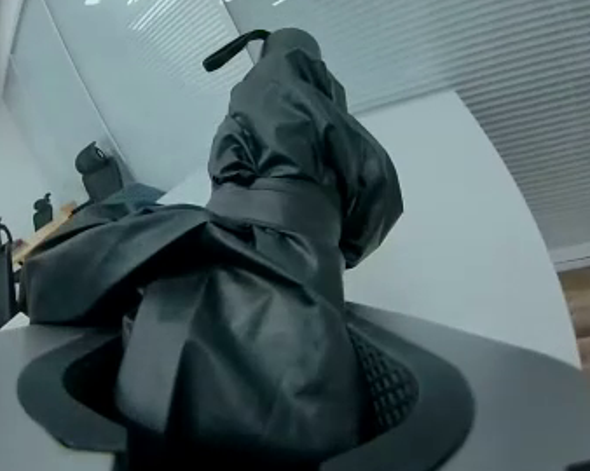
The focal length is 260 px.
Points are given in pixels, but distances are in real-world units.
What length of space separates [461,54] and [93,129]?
188.0 centimetres

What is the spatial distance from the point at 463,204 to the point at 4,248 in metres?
1.57

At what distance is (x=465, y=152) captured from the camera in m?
0.40

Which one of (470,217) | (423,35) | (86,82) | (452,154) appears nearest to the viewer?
(470,217)

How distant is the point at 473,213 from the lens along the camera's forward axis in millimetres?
298

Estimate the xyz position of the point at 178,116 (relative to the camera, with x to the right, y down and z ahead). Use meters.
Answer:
(-0.490, -0.503, 0.970)

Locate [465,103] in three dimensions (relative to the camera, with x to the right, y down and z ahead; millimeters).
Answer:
(491, -337, 635)

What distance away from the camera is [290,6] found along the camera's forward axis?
583 mm

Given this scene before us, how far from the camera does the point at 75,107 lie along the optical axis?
1.19 m

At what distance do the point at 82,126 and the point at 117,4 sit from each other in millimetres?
960

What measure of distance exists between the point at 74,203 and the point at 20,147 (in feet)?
5.06

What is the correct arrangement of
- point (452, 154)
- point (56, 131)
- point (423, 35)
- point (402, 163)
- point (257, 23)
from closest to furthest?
point (452, 154)
point (402, 163)
point (423, 35)
point (257, 23)
point (56, 131)

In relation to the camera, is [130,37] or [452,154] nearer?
[452,154]

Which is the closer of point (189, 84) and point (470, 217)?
point (470, 217)

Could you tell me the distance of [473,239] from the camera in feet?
0.89

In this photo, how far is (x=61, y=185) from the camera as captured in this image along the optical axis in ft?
6.76

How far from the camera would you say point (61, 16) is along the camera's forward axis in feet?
2.50

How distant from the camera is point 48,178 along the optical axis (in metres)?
2.19

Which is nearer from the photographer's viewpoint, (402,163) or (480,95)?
(402,163)

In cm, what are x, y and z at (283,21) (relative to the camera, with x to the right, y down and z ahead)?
(-0.9, -62.4, 62.1)

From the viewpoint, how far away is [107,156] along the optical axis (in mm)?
1276

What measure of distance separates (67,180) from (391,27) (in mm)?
2797

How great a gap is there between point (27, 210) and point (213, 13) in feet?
10.62
